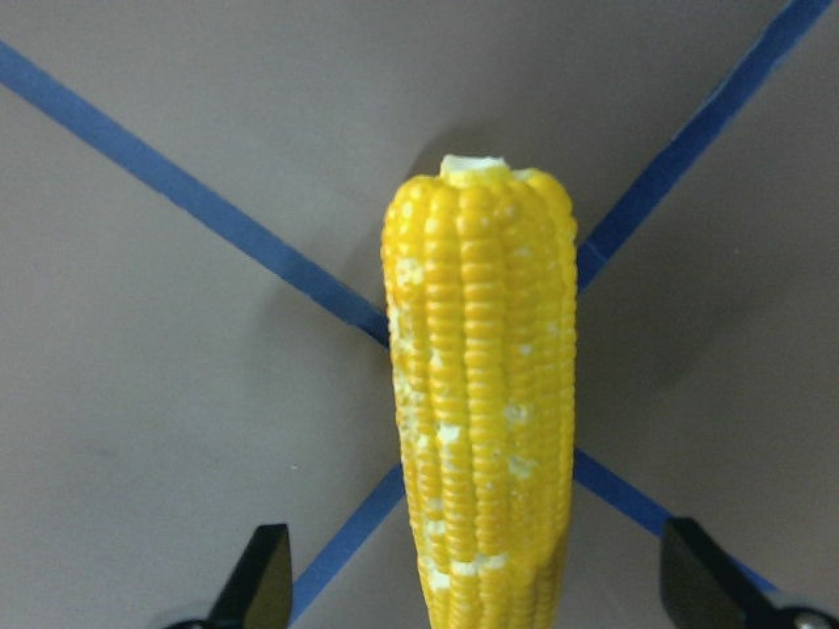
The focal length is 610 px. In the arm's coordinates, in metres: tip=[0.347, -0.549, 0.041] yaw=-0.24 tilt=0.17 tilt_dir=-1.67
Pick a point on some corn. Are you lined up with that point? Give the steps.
Corn: pixel (479, 262)
Spot straight below the gripper: (470, 534)
Gap right in the picture ≈ 0.002 m
Gap up in the picture ≈ 0.073 m
Picture right, in the arm's axes = (cos(yaw), sin(yaw)) = (cos(-0.24), sin(-0.24)) = (0.971, -0.238)
Picture up, in the arm's axes = (-sin(yaw), cos(yaw)) = (0.238, 0.971)
Move = gap right * picture right + gap up * picture up = 0.002 * (0.971, -0.238) + 0.073 * (0.238, 0.971) = (0.019, 0.070) m
Target = tip + move = (0.347, -0.549) + (0.019, 0.070) = (0.366, -0.479) m
Length of the move = sqrt(0.019^2 + 0.070^2) = 0.073 m
Lined up (within 0.02 m)? 0.073 >= 0.02, so no
